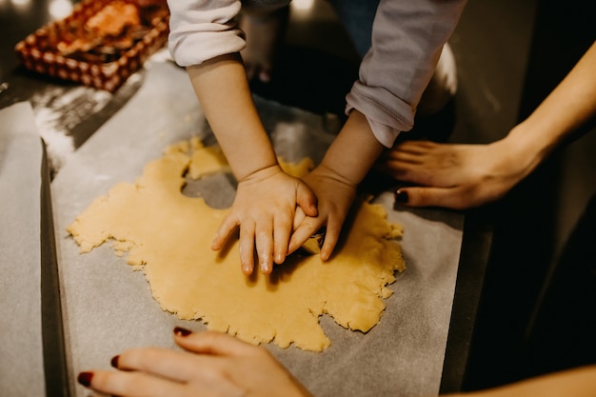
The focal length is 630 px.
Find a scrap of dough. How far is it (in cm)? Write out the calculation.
Location: (218, 275)
Opposite edges: (81, 215), (384, 304)
Size in the image = sqrt((384 - 81)^2 + (304 - 215)^2) = 316 px
True size: about 33.0 cm
Depth = focal length * true size / size in the image = 630 * 33.0 / 316 = 65.8 cm
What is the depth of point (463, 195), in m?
0.716
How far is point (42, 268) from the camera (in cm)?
61.6
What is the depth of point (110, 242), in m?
0.677
